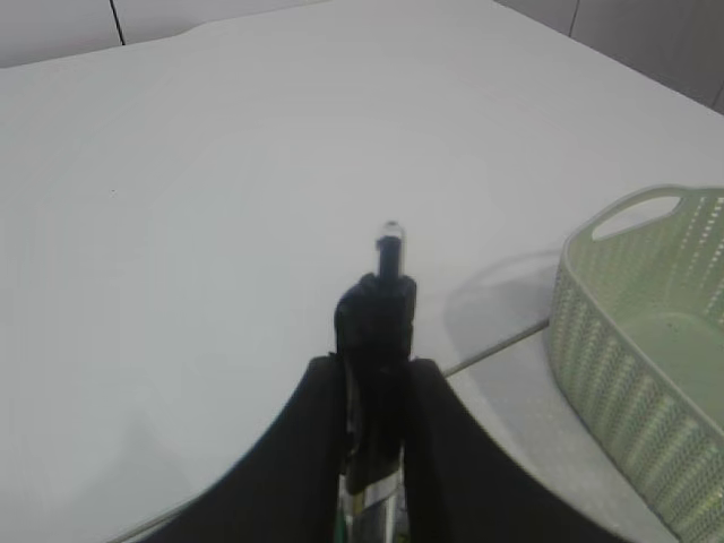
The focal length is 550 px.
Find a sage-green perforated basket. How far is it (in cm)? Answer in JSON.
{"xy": [654, 265], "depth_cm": 35.5}
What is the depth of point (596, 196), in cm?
47.8
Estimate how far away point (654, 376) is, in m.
0.238
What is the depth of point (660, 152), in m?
0.528
